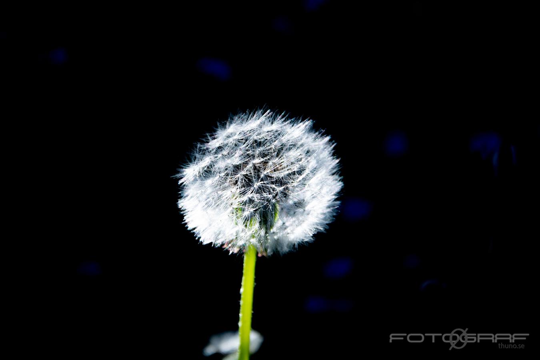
Q: Range to the white dandelion puff at (261, 183)? Tell me briefly.
A: Maybe 87 millimeters.
Q: Looking at this photo, what's the depth of the surface at (313, 204)? Tell me briefly.
A: Depth: 93 millimeters.
Q: Range to the surface at (278, 199)? Tell me briefly.
A: It's roughly 87 millimeters from the lens.
Q: If I'm looking through this camera, how far away is the surface at (267, 187)? Tell me briefly.
A: Roughly 87 millimeters from the viewpoint.
Q: what is distance of the surface at (233, 143) to the camera
Tell me briefly.
A: It's about 92 millimeters away.
